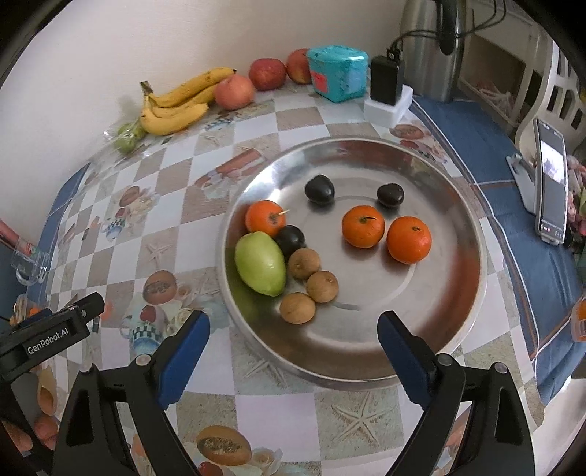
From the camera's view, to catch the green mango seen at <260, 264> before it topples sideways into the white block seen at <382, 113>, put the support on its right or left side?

Right.

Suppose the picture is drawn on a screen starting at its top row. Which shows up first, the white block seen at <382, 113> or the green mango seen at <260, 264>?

The white block.

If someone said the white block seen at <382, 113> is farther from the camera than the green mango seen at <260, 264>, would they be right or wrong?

Right.

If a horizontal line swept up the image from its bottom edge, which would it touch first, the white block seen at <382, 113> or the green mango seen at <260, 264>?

The green mango.

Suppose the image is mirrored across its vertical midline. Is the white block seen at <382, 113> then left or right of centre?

Left.

